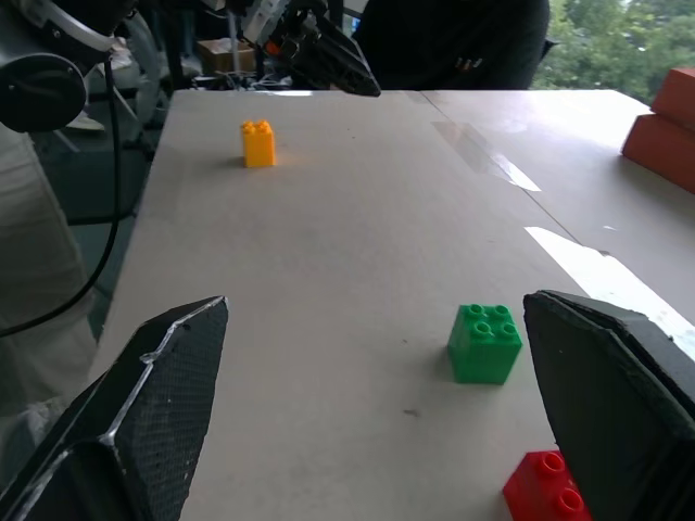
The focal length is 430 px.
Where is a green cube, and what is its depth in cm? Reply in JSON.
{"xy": [484, 342], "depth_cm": 23.4}
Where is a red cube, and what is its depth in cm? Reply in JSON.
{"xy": [547, 488], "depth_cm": 17.2}
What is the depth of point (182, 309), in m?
0.09
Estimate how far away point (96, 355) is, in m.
0.26
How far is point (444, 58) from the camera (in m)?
0.90
